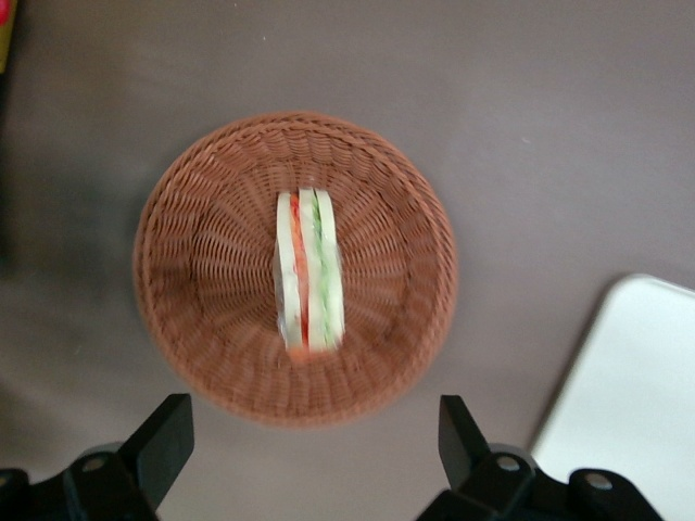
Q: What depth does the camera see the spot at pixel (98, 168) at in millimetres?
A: 416
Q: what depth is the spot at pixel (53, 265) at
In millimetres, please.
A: 437
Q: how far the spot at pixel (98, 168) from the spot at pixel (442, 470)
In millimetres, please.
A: 492
